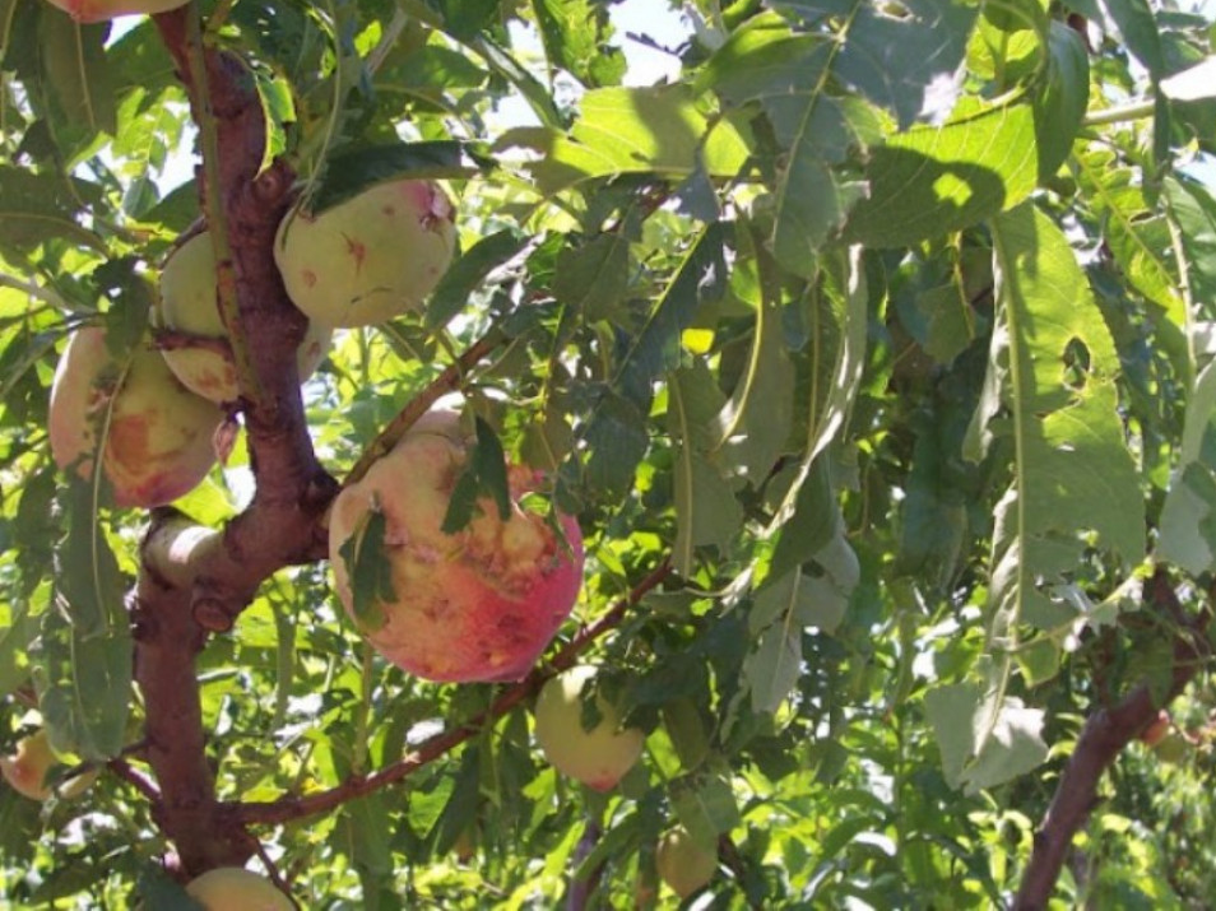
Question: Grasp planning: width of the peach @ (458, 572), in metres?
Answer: 0.073 metres or so.

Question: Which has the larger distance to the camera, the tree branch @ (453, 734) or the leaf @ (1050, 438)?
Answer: The tree branch lies farther out.

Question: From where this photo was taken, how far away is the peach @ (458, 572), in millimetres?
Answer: That's 808 millimetres.

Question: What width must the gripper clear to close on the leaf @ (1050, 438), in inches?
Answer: Roughly 1.6 inches.

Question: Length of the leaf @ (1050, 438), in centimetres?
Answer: Estimated 13.7 centimetres.

